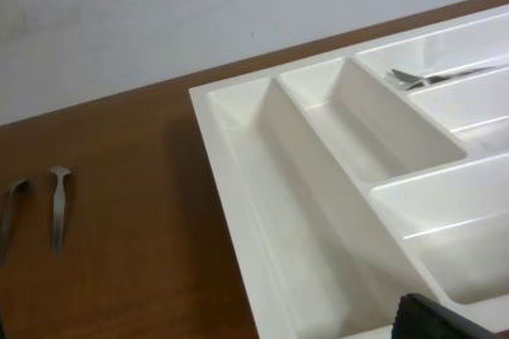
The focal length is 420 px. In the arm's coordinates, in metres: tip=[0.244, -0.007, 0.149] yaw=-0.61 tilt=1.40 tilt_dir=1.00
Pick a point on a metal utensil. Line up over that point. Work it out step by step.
Metal utensil: pixel (23, 182)
Spot straight below the gripper: below the picture
Gap right in the picture ~ -0.244 m
Gap up in the picture ~ 0.315 m
Picture right, in the arm's axes = (cos(yaw), sin(yaw)) = (cos(-0.61), sin(-0.61)) = (0.820, -0.573)
Picture up, in the arm's axes = (-sin(yaw), cos(yaw)) = (0.573, 0.820)
Move = gap right * picture right + gap up * picture up = -0.244 * (0.820, -0.573) + 0.315 * (0.573, 0.820) = (-0.020, 0.398) m
Goal = tip + move = (0.244, -0.007) + (-0.020, 0.398) = (0.224, 0.391) m
Distance to move = sqrt((-0.020)**2 + 0.398**2) = 0.399 m
Already lined up (within 0.02 m)? 0.399 >= 0.02, so no
